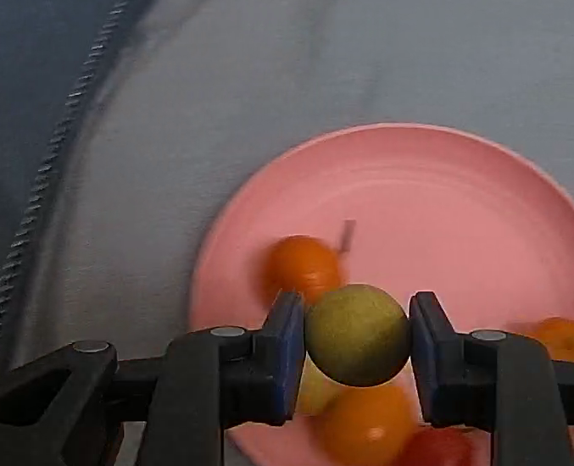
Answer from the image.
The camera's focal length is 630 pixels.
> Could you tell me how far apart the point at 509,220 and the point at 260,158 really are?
13.6 cm
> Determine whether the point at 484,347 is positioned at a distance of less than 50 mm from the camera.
No
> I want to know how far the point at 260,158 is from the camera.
33.9 cm
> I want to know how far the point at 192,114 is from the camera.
34.4 cm
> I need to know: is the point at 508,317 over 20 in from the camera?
No
